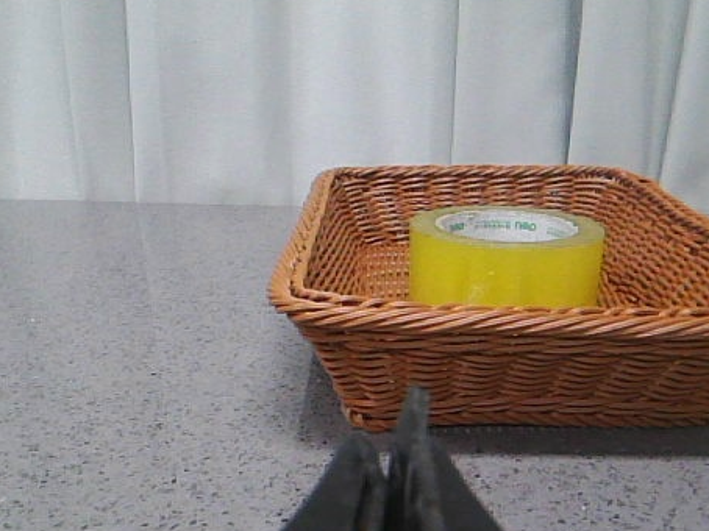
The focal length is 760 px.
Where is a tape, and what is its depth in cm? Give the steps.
Location: (502, 256)
Edge pixels: (409, 253), (601, 258)
Apparent span = √((601 − 409)² + (258 − 253)²) = 192 px
Real span ≈ 10.5 cm
Distance = focal length × real span / apparent span = 760 × 10.5 / 192 = 41.6 cm
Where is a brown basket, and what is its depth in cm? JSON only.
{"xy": [703, 316], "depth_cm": 29.9}
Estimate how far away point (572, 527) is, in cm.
27.8
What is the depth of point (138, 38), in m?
0.718
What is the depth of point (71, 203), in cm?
78.0
